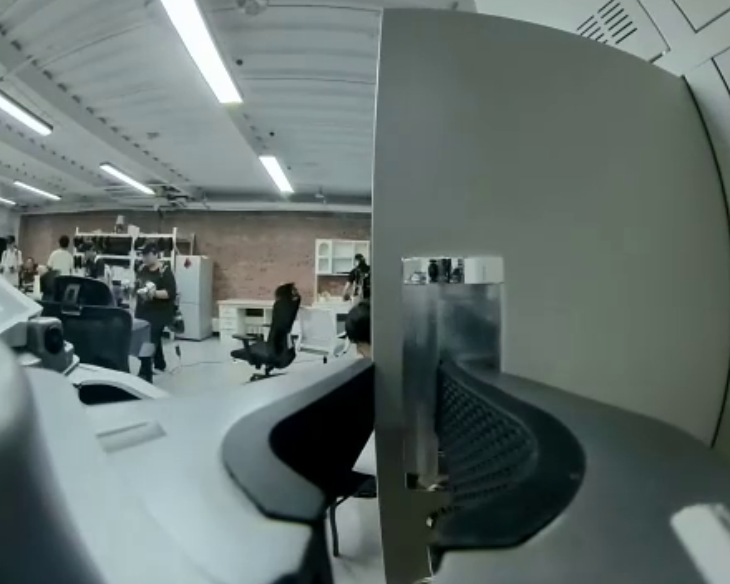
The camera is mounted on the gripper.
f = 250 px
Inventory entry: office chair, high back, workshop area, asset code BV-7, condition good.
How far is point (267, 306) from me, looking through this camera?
~4.7 m.
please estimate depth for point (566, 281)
~0.1 m.
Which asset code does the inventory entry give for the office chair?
The office chair's asset code is BV-7.
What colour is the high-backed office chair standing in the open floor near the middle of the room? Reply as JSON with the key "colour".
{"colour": "black"}
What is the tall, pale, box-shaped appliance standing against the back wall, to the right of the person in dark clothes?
It looks like a refrigerator.
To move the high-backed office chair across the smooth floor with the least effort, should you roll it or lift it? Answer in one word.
Roll
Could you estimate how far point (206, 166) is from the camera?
~3.3 m.
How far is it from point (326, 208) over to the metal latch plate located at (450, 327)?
~4.8 m.
